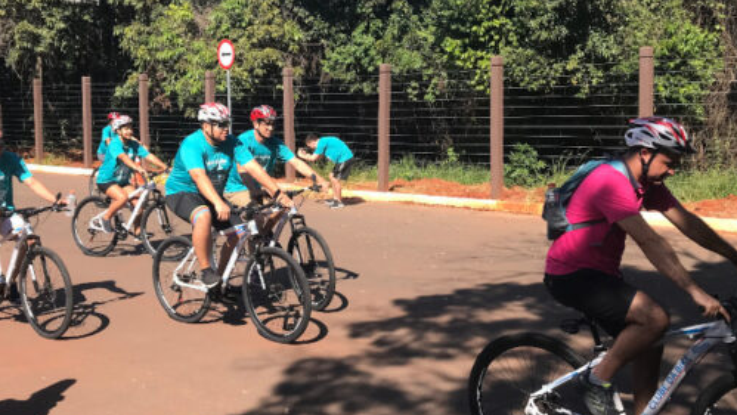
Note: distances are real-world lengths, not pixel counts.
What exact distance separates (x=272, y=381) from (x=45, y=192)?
10.1 feet

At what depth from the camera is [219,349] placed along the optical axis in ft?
20.8

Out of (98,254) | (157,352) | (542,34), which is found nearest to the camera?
(157,352)

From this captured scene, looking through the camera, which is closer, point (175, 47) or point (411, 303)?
point (411, 303)

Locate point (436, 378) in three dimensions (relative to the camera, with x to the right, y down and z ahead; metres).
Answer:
(0.45, 1.13, 5.50)

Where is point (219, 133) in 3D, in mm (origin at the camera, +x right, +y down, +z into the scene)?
(-1264, -627, 7100)

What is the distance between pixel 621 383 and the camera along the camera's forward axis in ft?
16.6

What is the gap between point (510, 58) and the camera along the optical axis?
53.9 feet

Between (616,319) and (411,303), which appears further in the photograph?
(411,303)

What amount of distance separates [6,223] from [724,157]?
39.3 feet

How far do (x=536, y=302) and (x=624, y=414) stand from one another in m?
3.63

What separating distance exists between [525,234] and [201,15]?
49.9ft

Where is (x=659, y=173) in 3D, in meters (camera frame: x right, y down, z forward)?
(1.31, -0.15, 3.72)

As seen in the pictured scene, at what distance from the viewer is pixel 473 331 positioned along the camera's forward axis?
6557 millimetres

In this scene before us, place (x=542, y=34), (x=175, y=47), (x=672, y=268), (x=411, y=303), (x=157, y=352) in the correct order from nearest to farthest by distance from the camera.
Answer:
(x=672, y=268) < (x=157, y=352) < (x=411, y=303) < (x=542, y=34) < (x=175, y=47)

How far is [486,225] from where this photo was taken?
12282mm

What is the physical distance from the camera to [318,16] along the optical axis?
856 inches

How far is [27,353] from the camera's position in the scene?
631 cm

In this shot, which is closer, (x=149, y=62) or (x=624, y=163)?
(x=624, y=163)

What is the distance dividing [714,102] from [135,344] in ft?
41.3

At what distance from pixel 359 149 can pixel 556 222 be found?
51.8 ft

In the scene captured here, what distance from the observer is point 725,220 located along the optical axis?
10.9 metres

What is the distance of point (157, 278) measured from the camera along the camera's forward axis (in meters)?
7.42
